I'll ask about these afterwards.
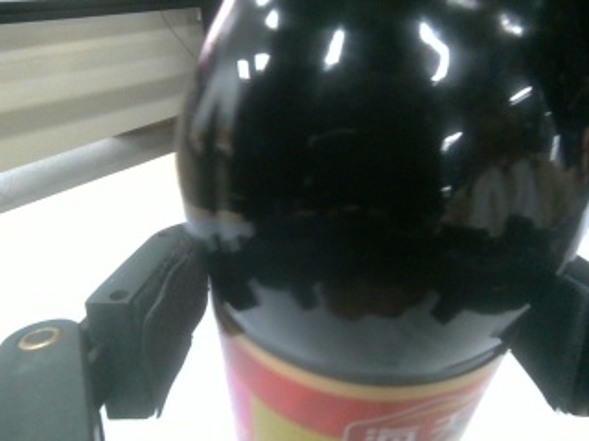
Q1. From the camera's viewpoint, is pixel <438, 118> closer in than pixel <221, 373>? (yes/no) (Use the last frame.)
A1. Yes

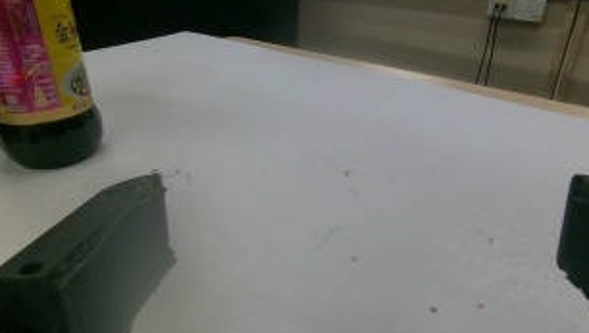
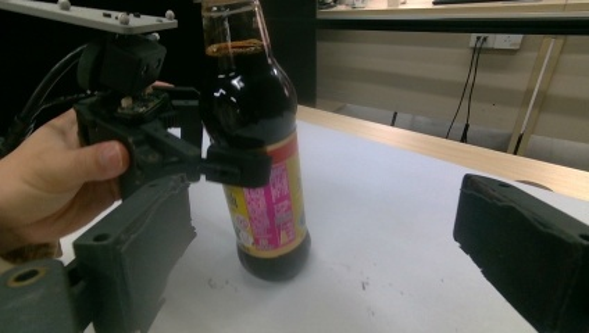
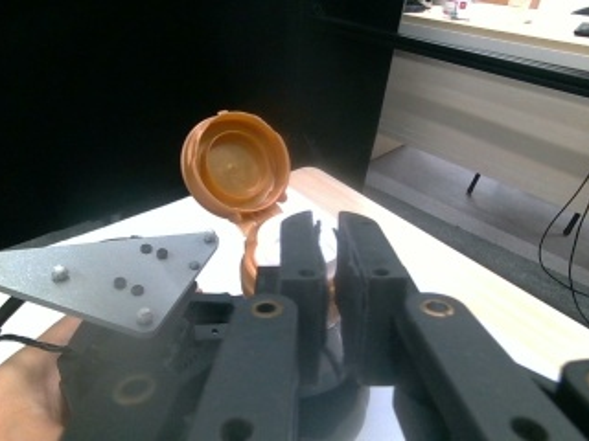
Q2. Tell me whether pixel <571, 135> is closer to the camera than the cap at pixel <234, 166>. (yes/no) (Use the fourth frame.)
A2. No

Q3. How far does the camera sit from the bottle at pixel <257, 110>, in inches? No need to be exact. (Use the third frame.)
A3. 7

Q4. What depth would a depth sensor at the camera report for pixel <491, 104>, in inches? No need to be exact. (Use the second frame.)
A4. 16

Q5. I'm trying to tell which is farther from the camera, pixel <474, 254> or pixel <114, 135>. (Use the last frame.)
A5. pixel <474, 254>

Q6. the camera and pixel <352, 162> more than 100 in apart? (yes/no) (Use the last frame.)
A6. No

